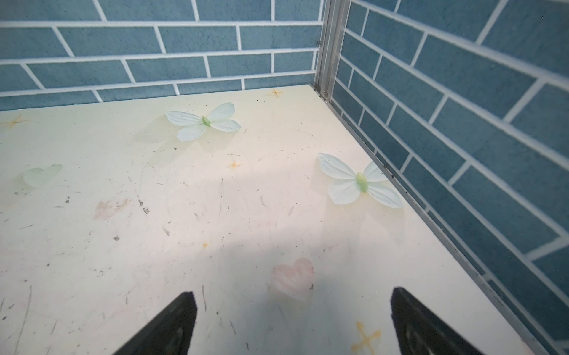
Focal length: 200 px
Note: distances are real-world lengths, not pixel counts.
Between point [295, 277] and point [367, 297], the distance is 6.3 cm.
Between point [189, 325] and point [293, 332], the distance is 9.1 cm.
Between point [434, 154] and point [321, 270], the distance is 22.6 cm.
The estimated depth of point [295, 277] from the camera is 17.7 cm.
From the camera's viewpoint, the farther of point [367, 297] and point [189, 325] is point [367, 297].
